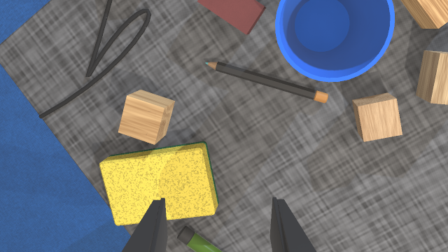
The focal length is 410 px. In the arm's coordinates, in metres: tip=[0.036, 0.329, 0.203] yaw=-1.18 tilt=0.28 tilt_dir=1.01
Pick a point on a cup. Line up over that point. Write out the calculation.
Cup: at (334, 36)
Spot straight below the gripper: (264, 92)
Error right in the image ≈ 0.064 m
Error up in the image ≈ 0.056 m
Image right, in the arm's axes = (cos(yaw), sin(yaw)) = (cos(-1.18), sin(-1.18)) = (0.381, -0.925)
Image up, in the arm's axes = (-sin(yaw), cos(yaw)) = (0.925, 0.381)
Move = error right × image right + error up × image up = 0.064 × (0.381, -0.925) + 0.056 × (0.925, 0.381) = (0.076, -0.038) m
Target = tip + move = (0.036, 0.329) + (0.076, -0.038) = (0.112, 0.291) m
Distance to move = √(0.076² + (-0.038)²) = 0.085 m
Lined up before the move (within 0.02 m)? 0.085 ≥ 0.02, so no
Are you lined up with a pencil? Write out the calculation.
Pencil: at (269, 81)
Spot straight below the gripper: (264, 92)
Error right in the image ≈ 0.005 m
Error up in the image ≈ 0.012 m
Image right, in the arm's axes = (cos(yaw), sin(yaw)) = (cos(-1.18), sin(-1.18)) = (0.381, -0.925)
Image up, in the arm's axes = (-sin(yaw), cos(yaw)) = (0.925, 0.381)
Move = error right × image right + error up × image up = 0.005 × (0.381, -0.925) + 0.012 × (0.925, 0.381) = (0.013, 0.000) m
Target = tip + move = (0.036, 0.329) + (0.013, 0.000) = (0.049, 0.329) m
Distance to move = √(0.013² + 0.000²) = 0.013 m
Lined up (within 0.02 m)? 0.013 < 0.02, so yes
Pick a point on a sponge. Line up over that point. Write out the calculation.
Sponge: at (160, 178)
Spot straight below the gripper: (264, 92)
Error right in the image ≈ -0.103 m
Error up in the image ≈ -0.087 m
Image right, in the arm's axes = (cos(yaw), sin(yaw)) = (cos(-1.18), sin(-1.18)) = (0.381, -0.925)
Image up, in the arm's axes = (-sin(yaw), cos(yaw)) = (0.925, 0.381)
Move = error right × image right + error up × image up = -0.103 × (0.381, -0.925) + (-0.087) × (0.925, 0.381) = (-0.120, 0.062) m
Target = tip + move = (0.036, 0.329) + (-0.120, 0.062) = (-0.084, 0.391) m
Distance to move = √((-0.120)² + 0.062²) = 0.135 m
Lined up before the move (within 0.02 m)? 0.135 ≥ 0.02, so no
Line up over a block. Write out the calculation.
Block: at (236, 12)
Spot straight below the gripper: (264, 92)
Error right in the image ≈ -0.024 m
Error up in the image ≈ 0.077 m
Image right, in the arm's axes = (cos(yaw), sin(yaw)) = (cos(-1.18), sin(-1.18)) = (0.381, -0.925)
Image up, in the arm's axes = (-sin(yaw), cos(yaw)) = (0.925, 0.381)
Move = error right × image right + error up × image up = -0.024 × (0.381, -0.925) + 0.077 × (0.925, 0.381) = (0.062, 0.052) m
Target = tip + move = (0.036, 0.329) + (0.062, 0.052) = (0.098, 0.381) m
Distance to move = √(0.062² + 0.052²) = 0.081 m
Lined up before the move (within 0.02 m)? 0.081 ≥ 0.02, so no
